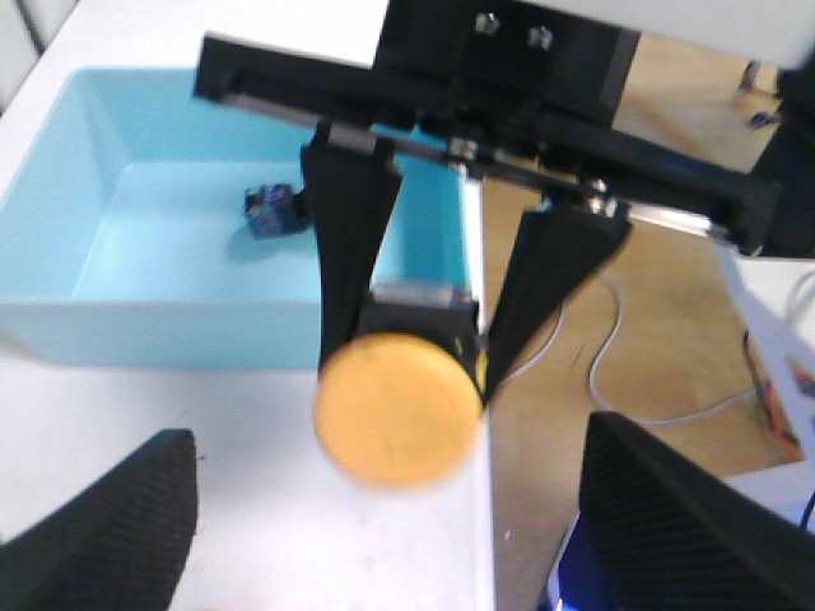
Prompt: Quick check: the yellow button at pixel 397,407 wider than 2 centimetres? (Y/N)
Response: Y

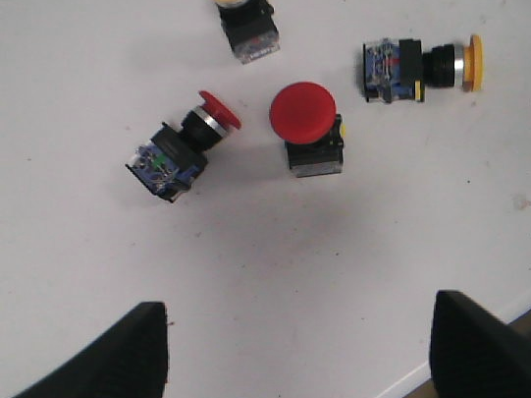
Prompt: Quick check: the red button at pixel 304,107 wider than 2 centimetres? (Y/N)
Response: Y

